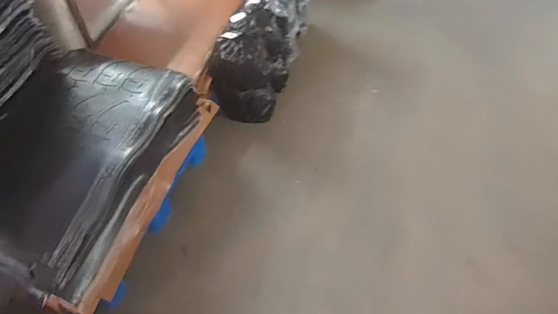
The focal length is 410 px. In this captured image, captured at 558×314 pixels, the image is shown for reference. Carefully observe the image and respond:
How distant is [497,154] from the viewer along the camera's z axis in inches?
89.79

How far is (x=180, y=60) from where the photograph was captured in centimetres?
220.7

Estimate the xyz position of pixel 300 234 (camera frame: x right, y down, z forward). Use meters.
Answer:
(0.087, 0.322, 1.768)

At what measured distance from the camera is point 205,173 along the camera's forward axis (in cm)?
183.2

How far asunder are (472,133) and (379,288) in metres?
1.22

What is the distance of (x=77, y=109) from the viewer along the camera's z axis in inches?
61.14

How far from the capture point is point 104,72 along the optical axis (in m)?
1.70

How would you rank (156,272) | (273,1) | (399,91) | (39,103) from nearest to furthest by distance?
(156,272)
(39,103)
(273,1)
(399,91)

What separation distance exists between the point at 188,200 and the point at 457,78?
1782 mm

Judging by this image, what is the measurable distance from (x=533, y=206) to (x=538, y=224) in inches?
3.58

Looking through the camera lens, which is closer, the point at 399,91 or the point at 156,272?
the point at 156,272

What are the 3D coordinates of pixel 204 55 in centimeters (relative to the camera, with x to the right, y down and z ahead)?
(-41.0, -55.9, 222.2)

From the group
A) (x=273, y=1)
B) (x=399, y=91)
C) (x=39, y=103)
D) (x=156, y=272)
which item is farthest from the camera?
(x=399, y=91)

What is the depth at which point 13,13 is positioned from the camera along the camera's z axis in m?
1.54

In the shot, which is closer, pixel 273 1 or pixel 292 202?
pixel 292 202

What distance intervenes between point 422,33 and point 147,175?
2.03 m

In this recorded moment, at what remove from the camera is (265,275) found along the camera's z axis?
5.536 feet

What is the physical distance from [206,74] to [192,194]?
0.58 m

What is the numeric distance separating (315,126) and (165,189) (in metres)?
1.12

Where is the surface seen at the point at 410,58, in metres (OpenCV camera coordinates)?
(0.823, -0.626, 2.639)

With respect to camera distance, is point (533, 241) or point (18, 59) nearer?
point (18, 59)

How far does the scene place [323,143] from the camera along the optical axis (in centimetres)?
196.0

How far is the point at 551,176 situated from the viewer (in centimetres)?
215.6
